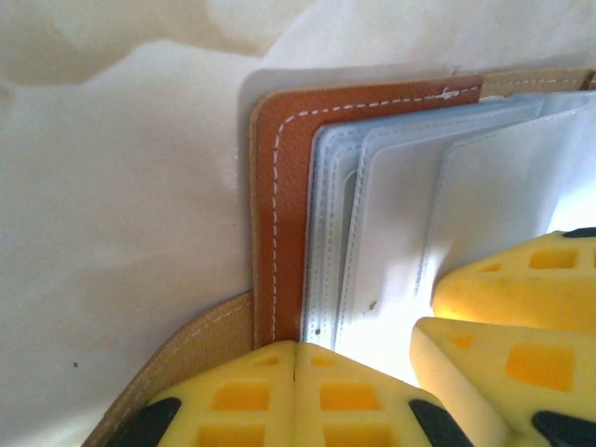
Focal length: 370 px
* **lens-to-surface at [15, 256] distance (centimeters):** 5
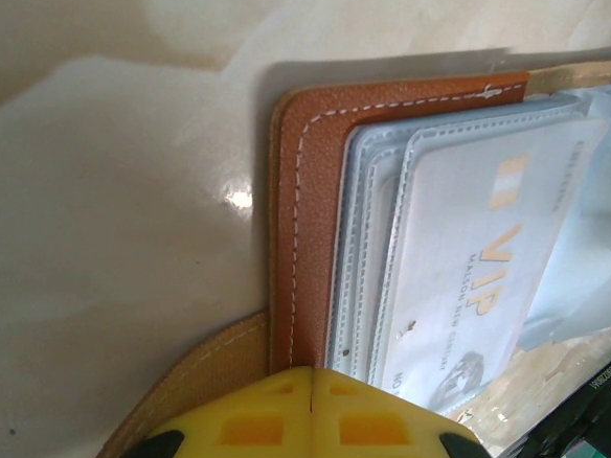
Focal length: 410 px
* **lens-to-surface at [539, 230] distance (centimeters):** 11
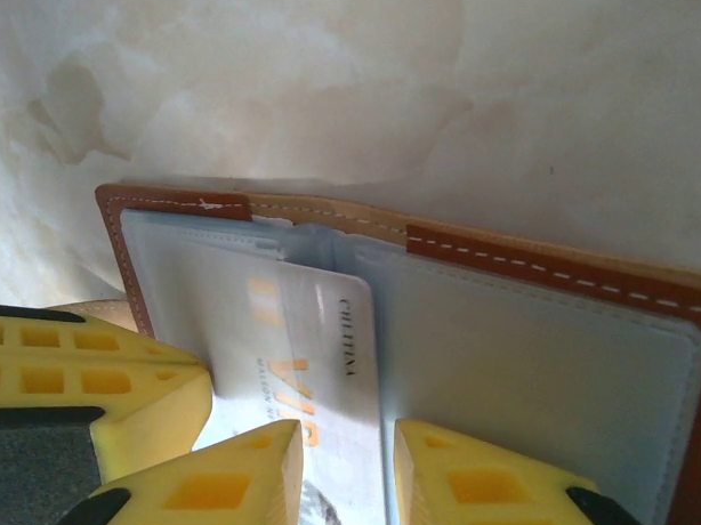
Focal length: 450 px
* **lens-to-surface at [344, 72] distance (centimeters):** 8
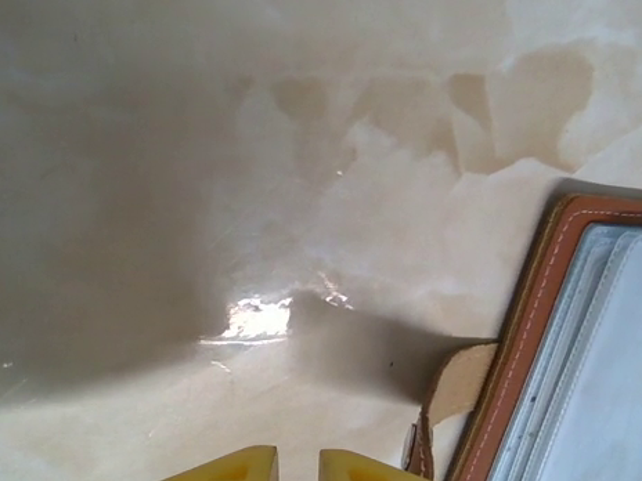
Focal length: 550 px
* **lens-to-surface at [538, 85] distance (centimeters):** 12
